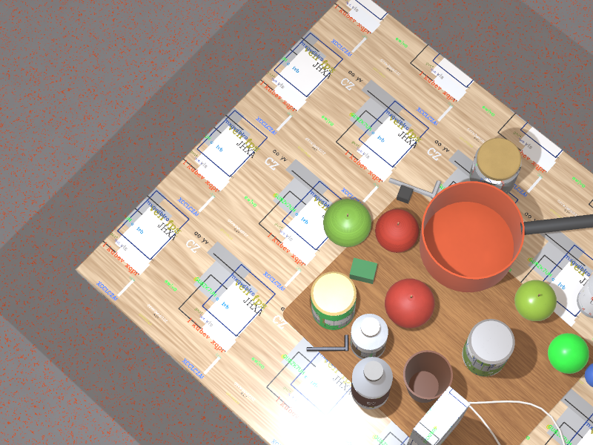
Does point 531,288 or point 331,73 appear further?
point 331,73

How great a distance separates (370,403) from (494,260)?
0.340 meters

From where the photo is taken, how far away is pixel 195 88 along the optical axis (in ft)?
9.923

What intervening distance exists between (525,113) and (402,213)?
90.2 cm

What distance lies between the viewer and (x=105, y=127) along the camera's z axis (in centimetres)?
300.0

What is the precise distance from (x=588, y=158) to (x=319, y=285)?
3.545 feet

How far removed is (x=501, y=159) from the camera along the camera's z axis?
7.137 ft

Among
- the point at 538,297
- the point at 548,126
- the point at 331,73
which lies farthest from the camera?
the point at 548,126

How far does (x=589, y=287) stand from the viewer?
2093mm

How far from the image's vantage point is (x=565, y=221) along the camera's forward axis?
2129 millimetres

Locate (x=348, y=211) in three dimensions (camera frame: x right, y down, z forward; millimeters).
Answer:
(88, -18, 2177)

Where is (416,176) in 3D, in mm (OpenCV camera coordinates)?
(211, -80, 2275)

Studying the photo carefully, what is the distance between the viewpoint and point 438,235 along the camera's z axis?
7.334 ft

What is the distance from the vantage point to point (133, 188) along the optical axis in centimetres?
295.3

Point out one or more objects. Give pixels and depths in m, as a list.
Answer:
- pot (479, 235): 2.233 m
- ball (568, 353): 2.105 m

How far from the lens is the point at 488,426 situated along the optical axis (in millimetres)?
2135

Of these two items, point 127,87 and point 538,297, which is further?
point 127,87

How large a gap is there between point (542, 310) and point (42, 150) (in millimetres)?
1342
